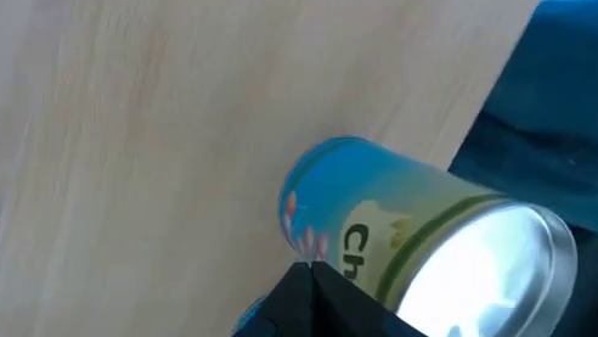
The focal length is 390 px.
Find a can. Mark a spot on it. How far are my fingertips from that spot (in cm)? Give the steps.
Where the fingertips would meet: pixel (304, 278), depth ≈ 11.0 cm
Can: pixel (457, 253), depth ≈ 11.9 cm
Ahead = object depth - fingertip depth = 11.9 - 11.0 = 0.9 cm
Right of the fingertips ≈ 4.7 cm
Down from the fingertips ≈ -0.6 cm
Distance = sqrt(ahead^2 + right^2 + down^2) = sqrt(0.9^2 + 4.7^2 + (-0.6)^2) = 4.8 cm
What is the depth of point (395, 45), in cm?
18.1
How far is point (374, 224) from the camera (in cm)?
12.7
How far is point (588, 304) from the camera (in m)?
0.755
